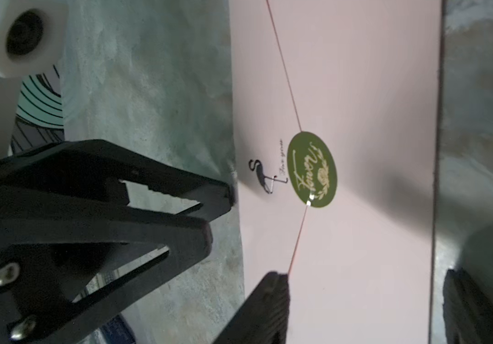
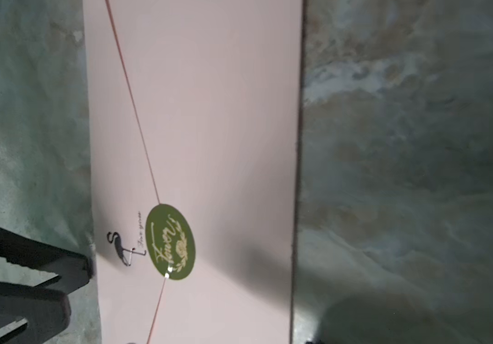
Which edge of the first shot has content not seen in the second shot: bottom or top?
Bottom
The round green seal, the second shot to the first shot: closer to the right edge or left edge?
Right edge
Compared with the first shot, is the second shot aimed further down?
No
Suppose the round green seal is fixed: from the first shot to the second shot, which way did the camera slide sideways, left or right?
Right
